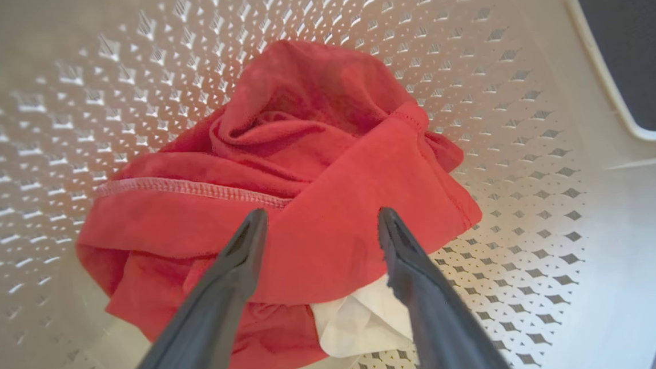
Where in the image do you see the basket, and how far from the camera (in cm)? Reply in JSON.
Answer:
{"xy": [528, 173], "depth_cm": 17.7}

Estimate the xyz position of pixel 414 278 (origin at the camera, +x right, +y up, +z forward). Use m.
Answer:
(0.024, -0.026, 0.078)

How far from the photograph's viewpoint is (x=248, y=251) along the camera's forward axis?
0.08m

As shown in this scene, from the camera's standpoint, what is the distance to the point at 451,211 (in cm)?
15.3

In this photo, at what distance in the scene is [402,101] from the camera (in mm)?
170

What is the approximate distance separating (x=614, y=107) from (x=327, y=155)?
5.65 inches

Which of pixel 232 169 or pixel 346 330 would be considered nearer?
pixel 232 169

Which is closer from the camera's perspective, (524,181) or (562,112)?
(562,112)

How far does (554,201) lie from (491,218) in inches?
1.65

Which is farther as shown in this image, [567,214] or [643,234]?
[567,214]

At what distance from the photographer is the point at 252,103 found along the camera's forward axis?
141 millimetres

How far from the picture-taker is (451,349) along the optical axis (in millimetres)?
60

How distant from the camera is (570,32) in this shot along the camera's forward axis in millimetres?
122

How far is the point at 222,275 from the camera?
0.07 metres

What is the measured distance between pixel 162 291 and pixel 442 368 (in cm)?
12.3

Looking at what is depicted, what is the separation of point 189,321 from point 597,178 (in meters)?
0.20

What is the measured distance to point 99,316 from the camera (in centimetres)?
15.8

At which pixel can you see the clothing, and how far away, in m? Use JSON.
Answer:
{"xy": [288, 155], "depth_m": 0.146}

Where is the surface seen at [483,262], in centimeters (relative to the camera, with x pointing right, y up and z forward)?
(11.2, -5.7, 20.1)
